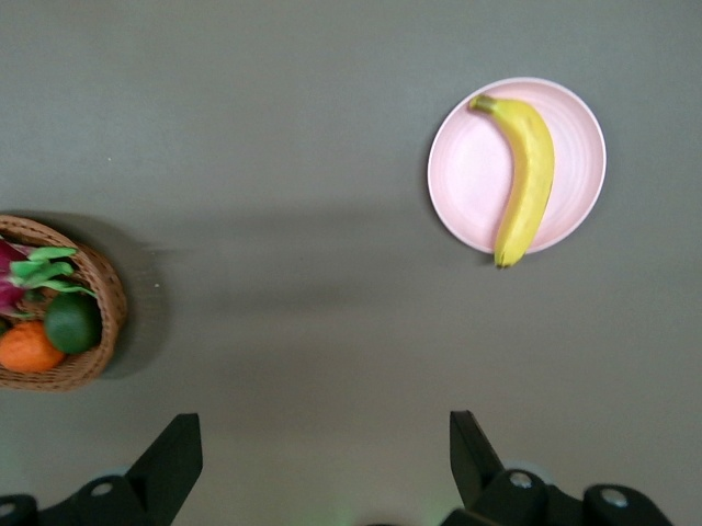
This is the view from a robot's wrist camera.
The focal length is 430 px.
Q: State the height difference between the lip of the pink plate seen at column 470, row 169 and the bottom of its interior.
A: 1.4 centimeters.
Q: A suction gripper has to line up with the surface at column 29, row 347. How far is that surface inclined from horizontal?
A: 14 degrees.
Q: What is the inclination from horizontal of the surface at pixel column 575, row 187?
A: 19 degrees.
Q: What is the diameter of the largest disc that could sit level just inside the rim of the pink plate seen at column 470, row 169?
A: 18.4 centimeters.
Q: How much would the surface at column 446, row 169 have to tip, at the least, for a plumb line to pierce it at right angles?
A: 15 degrees.
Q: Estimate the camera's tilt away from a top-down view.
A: 16 degrees.
